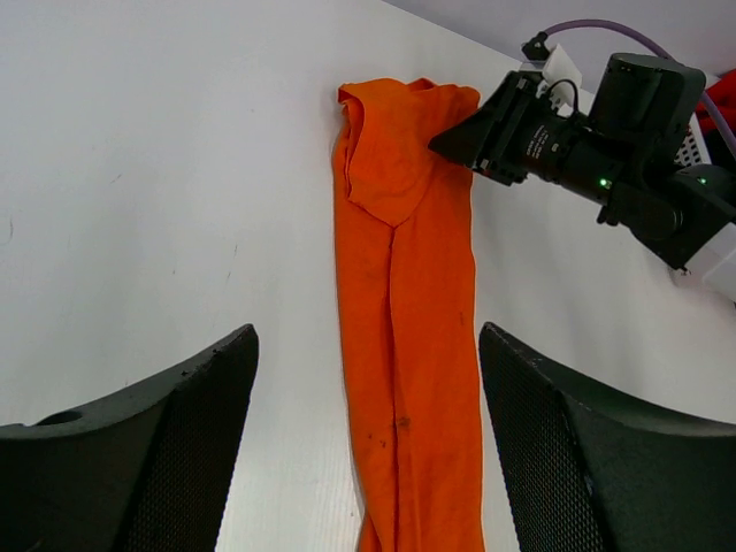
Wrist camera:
Q: Camera distance of pixel column 337, row 406? No need to be exact.
A: About 0.41 m
Q: How long would a straight line from pixel column 298, row 487 to pixel column 703, row 53 be? No need to be exact.
A: About 0.79 m
Q: How much distance separates the camera from pixel column 642, row 202? No need to be exact.
A: About 0.35 m
Q: How far back from pixel column 190, row 489 is pixel column 321, row 435 along the optical axis? No need to be exact.
A: About 0.30 m
Q: How far off is pixel column 245, row 221 from whoever took this picture? No need to be exact.
A: About 0.42 m
Q: From the camera's point of view, is pixel column 298, row 487 more than 0.57 m away? (yes/no)
A: No
Q: Measure how far pixel column 337, row 406 and pixel column 190, row 489 are from each other. No need to be exact.
A: About 0.32 m
Q: Please report the distance between the lens and pixel column 703, row 53. No need to be exact.
A: About 0.65 m
